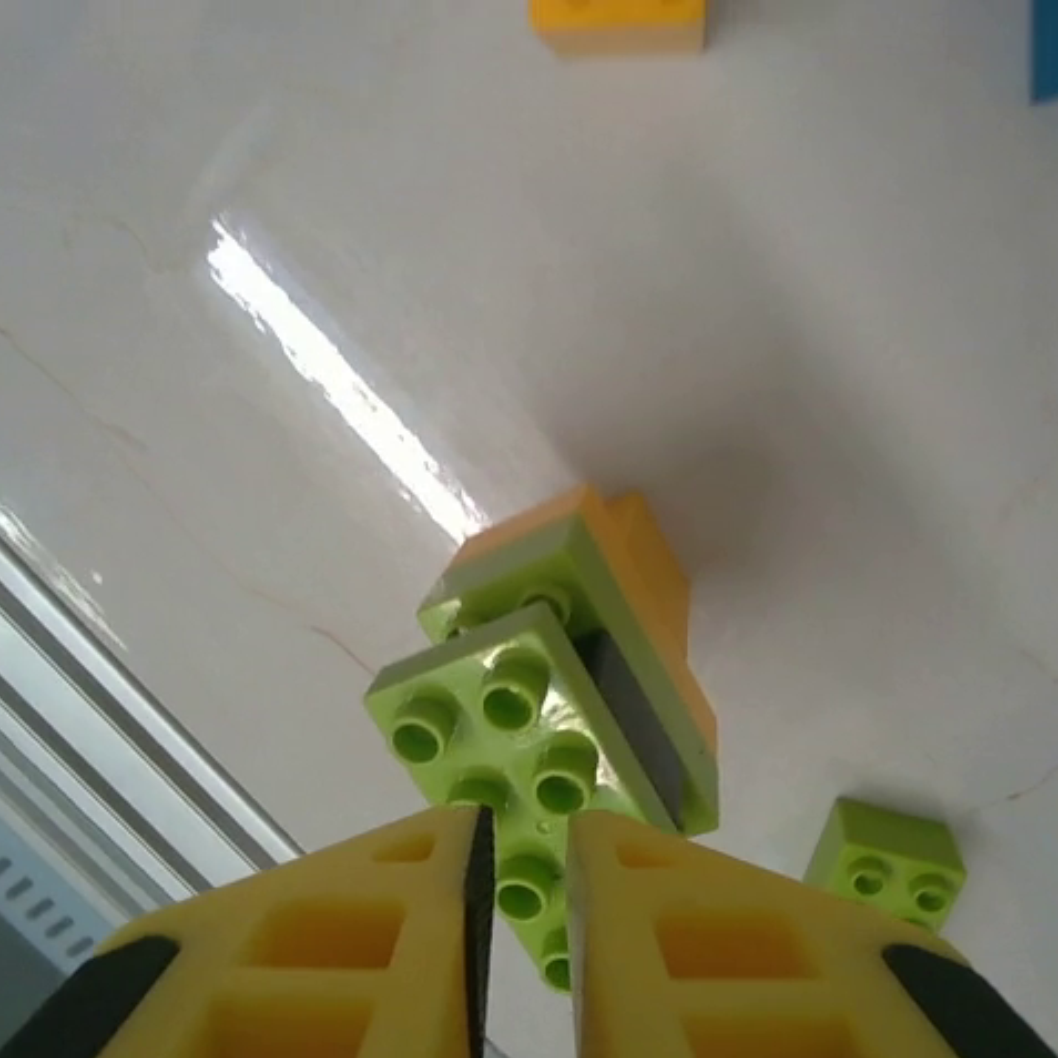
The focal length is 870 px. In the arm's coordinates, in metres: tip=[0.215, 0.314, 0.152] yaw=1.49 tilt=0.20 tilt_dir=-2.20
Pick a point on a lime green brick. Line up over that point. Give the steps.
Lime green brick: pixel (497, 719)
Going straight down, the gripper lands at: (574, 650)
Error right in the picture ≈ -0.010 m
Error up in the picture ≈ -0.008 m
Picture right, in the arm's axes = (cos(yaw), sin(yaw)) = (cos(1.49), sin(1.49)) = (0.081, 0.997)
Picture up, in the arm's axes = (-sin(yaw), cos(yaw)) = (-0.997, 0.081)
Move = error right * picture right + error up * picture up = -0.010 * (0.081, 0.997) + (-0.008) * (-0.997, 0.081) = (0.007, -0.011) m
New position = tip + move = (0.215, 0.314) + (0.007, -0.011) = (0.222, 0.303) m
Distance to move = sqrt(0.007^2 + (-0.011)^2) = 0.013 m
Lined up before moving (within 0.02 m)? 0.013 < 0.02, so yes
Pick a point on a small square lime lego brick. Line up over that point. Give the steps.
Small square lime lego brick: pixel (897, 863)
Going straight down, the gripper lands at: (574, 650)
Error right in the picture ≈ 0.079 m
Error up in the picture ≈ -0.097 m
Picture right, in the arm's axes = (cos(yaw), sin(yaw)) = (cos(1.49), sin(1.49)) = (0.081, 0.997)
Picture up, in the arm's axes = (-sin(yaw), cos(yaw)) = (-0.997, 0.081)
Move = error right * picture right + error up * picture up = 0.079 * (0.081, 0.997) + (-0.097) * (-0.997, 0.081) = (0.103, 0.071) m
New position = tip + move = (0.215, 0.314) + (0.103, 0.071) = (0.318, 0.385) m
Distance to move = sqrt(0.103^2 + 0.071^2) = 0.125 m
Lined up before moving (within 0.02 m)? 0.125 >= 0.02, so no
